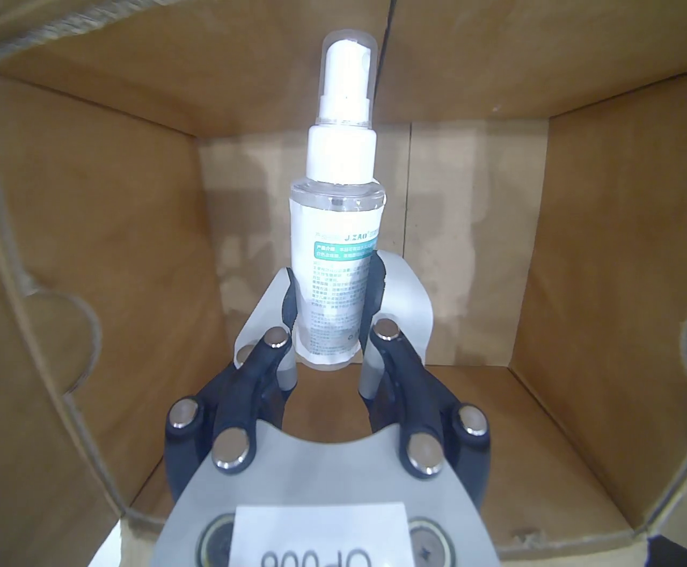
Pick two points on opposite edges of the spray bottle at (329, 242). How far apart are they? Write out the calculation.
Actual span ~ 14.5 cm
Opposite edges: (308, 364), (367, 33)
Span in the image = sqrt((367 - 308)**2 + (364 - 33)**2) = 336 px
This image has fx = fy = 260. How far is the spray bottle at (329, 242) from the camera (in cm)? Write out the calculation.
Distance = focal length * actual span / span in the image = 260 * 14.5 / 336 = 11.2 cm
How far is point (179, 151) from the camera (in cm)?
19.2
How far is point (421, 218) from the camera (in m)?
0.218
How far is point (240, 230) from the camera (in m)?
0.234
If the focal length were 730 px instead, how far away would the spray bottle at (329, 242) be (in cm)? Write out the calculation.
Distance = focal length * actual span / span in the image = 730 * 14.5 / 336 = 31.5 cm
